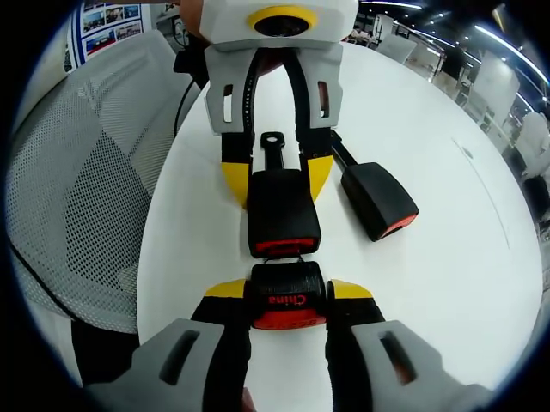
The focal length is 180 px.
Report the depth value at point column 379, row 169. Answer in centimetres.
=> 16 centimetres
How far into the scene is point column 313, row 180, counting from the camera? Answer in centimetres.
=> 14 centimetres
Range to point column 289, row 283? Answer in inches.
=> 4 inches
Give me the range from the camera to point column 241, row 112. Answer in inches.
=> 4 inches
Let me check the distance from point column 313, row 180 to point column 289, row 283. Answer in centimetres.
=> 8 centimetres
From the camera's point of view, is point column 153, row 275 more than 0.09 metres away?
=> Yep
